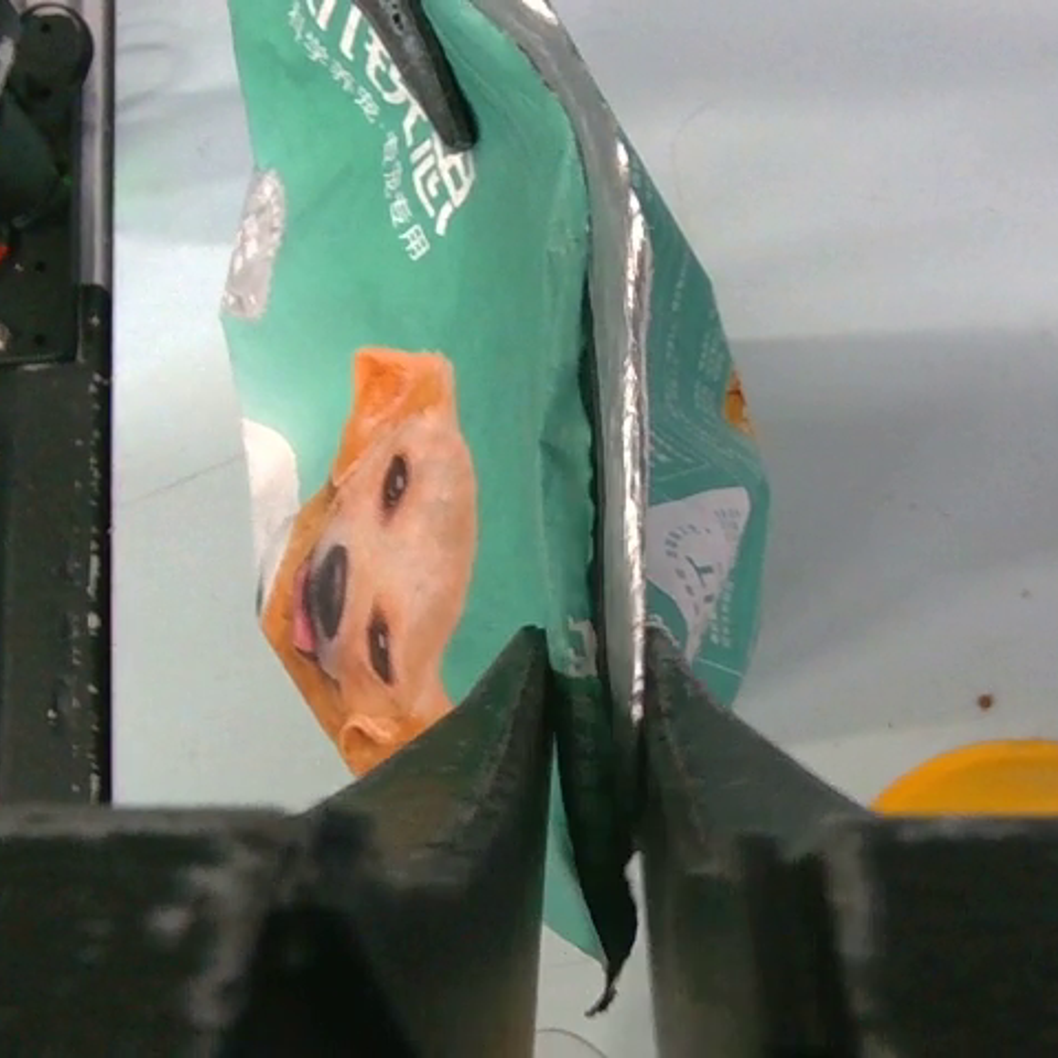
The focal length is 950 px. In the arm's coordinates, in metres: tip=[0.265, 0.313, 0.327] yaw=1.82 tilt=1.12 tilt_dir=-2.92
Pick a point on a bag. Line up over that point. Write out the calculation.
Bag: pixel (470, 318)
Going straight down, the gripper lands at: (587, 644)
Gap right in the picture ≈ -0.021 m
Gap up in the picture ≈ 0.064 m
Picture right, in the arm's axes = (cos(yaw), sin(yaw)) = (cos(1.82), sin(1.82)) = (-0.247, 0.969)
Picture up, in the arm's axes = (-sin(yaw), cos(yaw)) = (-0.969, -0.247)
Move = gap right × picture right + gap up × picture up = -0.021 × (-0.247, 0.969) + 0.064 × (-0.969, -0.247) = (-0.057, -0.036) m
Goal = tip + move = (0.265, 0.313) + (-0.057, -0.036) = (0.208, 0.277) m
Length of the move = √((-0.057)² + (-0.036)²) = 0.067 m
Lined up to begin with (within 0.02 m)? 0.067 ≥ 0.02, so no
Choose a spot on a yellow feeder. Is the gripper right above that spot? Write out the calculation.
Yellow feeder: pixel (1028, 776)
Going straight down, the gripper lands at: (587, 644)
Gap right in the picture ≈ 0.223 m
Gap up in the picture ≈ -0.028 m
Picture right, in the arm's axes = (cos(yaw), sin(yaw)) = (cos(1.82), sin(1.82)) = (-0.247, 0.969)
Picture up, in the arm's axes = (-sin(yaw), cos(yaw)) = (-0.969, -0.247)
Move = gap right × picture right + gap up × picture up = 0.223 × (-0.247, 0.969) + (-0.028) × (-0.969, -0.247) = (-0.028, 0.223) m
Goal = tip + move = (0.265, 0.313) + (-0.028, 0.223) = (0.237, 0.536) m
Length of the move = √((-0.028)² + 0.223²) = 0.225 m
Lined up (within 0.02 m)? 0.225 ≥ 0.02, so no
